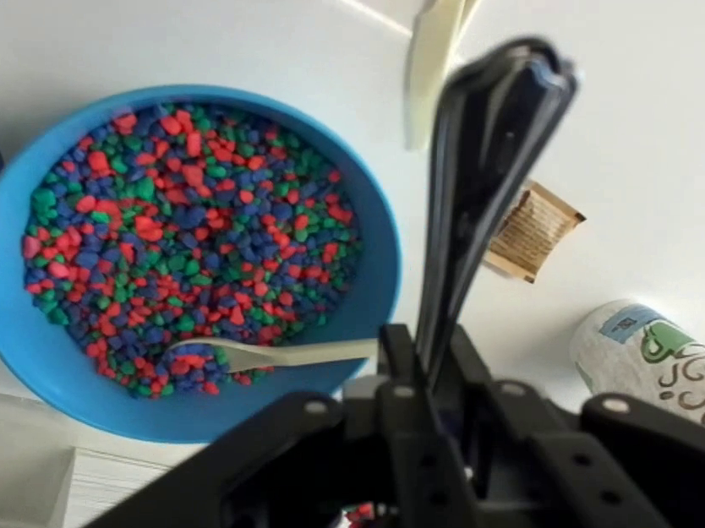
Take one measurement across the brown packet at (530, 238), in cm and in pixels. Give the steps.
True size ~ 4.9 cm
Edge pixels: (508, 273), (558, 197)
Size in pixels = sqrt((558 - 508)**2 + (273 - 197)**2) = 91 px
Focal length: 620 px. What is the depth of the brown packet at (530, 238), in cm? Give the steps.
Distance = focal length * true size / size in pixels = 620 * 4.9 / 91 = 33.4 cm
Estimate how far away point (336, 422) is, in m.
0.117
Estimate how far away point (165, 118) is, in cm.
23.7
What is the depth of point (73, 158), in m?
0.244
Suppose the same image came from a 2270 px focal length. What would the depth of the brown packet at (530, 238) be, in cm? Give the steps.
Distance = focal length * true size / size in pixels = 2270 * 4.9 / 91 = 122.2 cm
